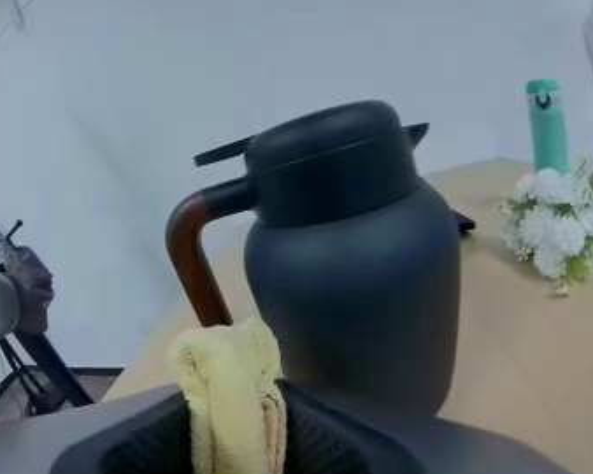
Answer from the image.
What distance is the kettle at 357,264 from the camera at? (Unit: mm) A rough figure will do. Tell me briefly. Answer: Roughly 120 mm.
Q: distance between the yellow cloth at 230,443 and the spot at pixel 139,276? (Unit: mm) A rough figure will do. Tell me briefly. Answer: Approximately 1290 mm.
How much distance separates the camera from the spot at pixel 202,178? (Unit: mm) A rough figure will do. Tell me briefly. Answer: About 974 mm from the camera.
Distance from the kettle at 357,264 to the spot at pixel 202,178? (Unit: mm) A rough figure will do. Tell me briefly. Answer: Estimated: 968 mm.
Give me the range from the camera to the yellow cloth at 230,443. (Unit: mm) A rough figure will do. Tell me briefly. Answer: Roughly 76 mm.
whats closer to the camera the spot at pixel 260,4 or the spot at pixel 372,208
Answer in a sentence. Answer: The spot at pixel 372,208 is closest.
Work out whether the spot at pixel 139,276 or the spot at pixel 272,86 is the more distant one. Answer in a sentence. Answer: The spot at pixel 139,276 is further away.
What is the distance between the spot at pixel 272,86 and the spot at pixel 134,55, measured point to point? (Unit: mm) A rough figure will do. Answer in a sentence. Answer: My estimate is 574 mm.
